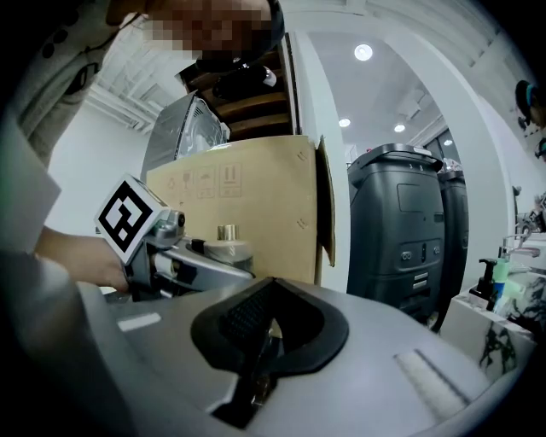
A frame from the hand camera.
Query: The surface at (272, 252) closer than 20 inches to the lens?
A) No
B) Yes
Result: B
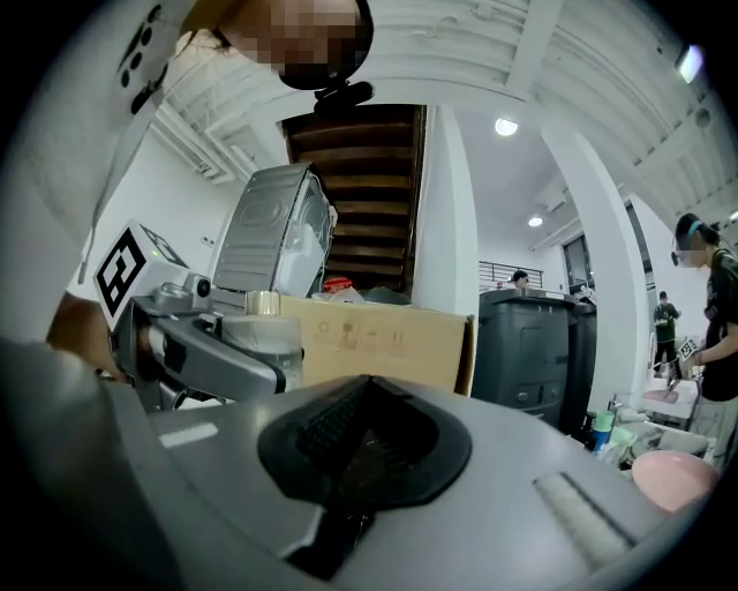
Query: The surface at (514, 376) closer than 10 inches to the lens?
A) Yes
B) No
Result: B
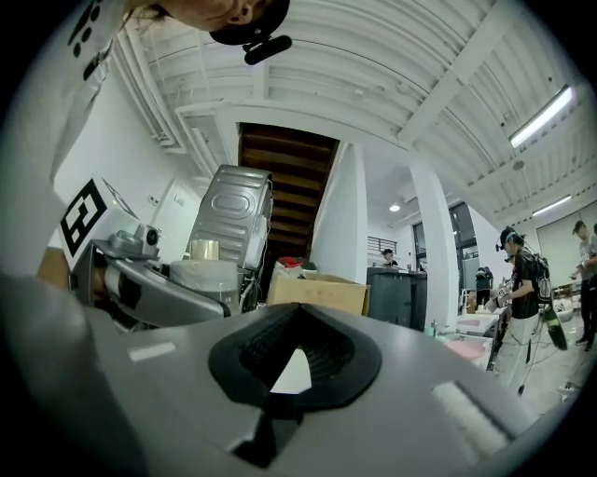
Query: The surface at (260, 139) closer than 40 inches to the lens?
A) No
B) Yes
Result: A
